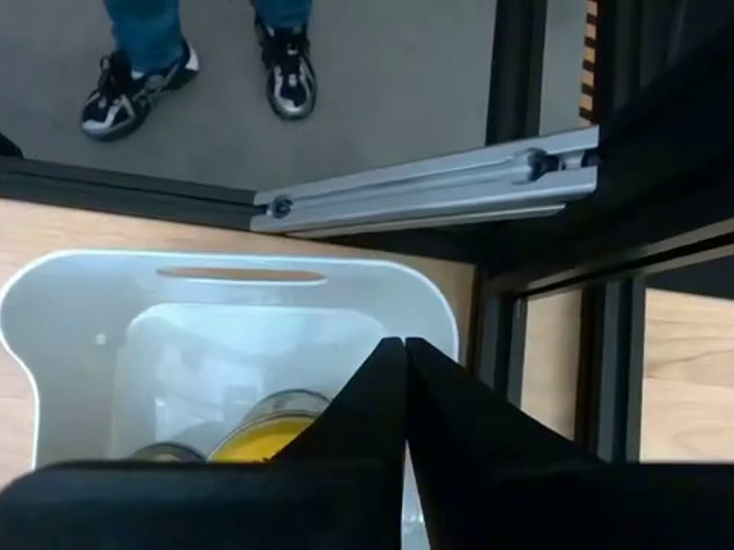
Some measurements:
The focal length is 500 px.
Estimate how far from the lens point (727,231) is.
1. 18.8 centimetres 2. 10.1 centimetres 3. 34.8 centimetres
2. 10.1 centimetres
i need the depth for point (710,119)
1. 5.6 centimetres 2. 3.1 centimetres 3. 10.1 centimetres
3. 10.1 centimetres
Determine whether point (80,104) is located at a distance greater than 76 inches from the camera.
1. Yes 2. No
2. No
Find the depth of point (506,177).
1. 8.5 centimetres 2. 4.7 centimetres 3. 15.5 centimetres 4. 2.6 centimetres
3. 15.5 centimetres
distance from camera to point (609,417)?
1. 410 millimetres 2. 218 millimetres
2. 218 millimetres
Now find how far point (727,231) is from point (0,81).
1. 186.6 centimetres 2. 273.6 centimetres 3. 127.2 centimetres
3. 127.2 centimetres
